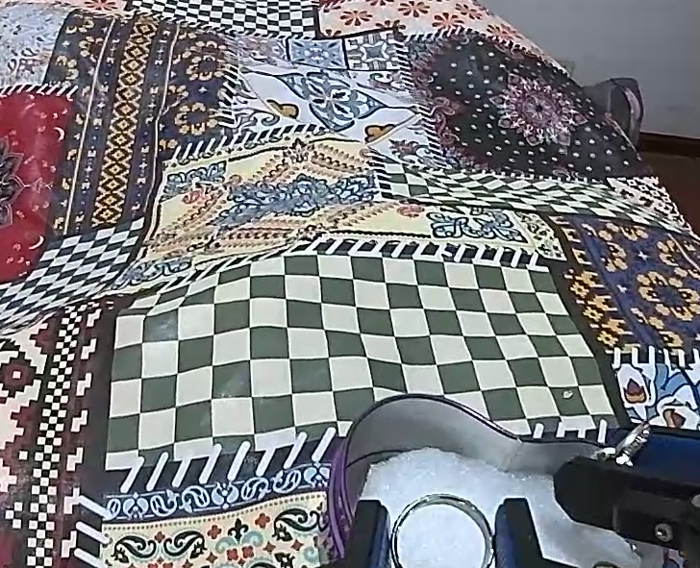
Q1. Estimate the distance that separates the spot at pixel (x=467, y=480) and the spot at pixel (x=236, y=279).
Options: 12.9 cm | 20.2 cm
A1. 12.9 cm

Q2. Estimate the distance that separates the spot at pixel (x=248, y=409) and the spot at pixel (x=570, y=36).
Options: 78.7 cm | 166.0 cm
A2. 166.0 cm

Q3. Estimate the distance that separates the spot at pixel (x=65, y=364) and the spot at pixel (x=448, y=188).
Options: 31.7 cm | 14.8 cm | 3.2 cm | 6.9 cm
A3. 31.7 cm

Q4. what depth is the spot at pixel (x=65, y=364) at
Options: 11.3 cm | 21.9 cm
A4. 21.9 cm

